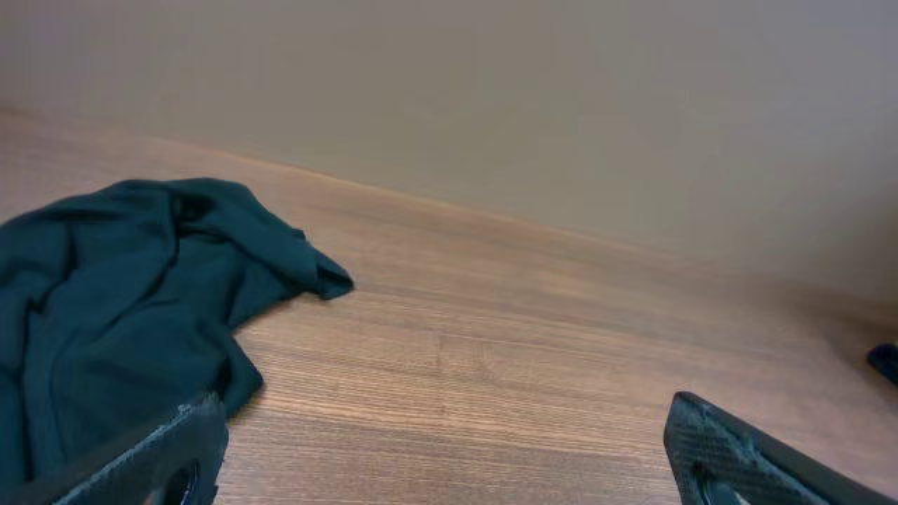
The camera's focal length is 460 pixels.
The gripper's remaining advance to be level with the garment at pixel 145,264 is 21.6 cm.
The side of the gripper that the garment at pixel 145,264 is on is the left.
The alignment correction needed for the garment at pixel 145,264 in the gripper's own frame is 21.8 cm to the left and 7.8 cm down.
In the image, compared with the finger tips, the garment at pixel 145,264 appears higher.
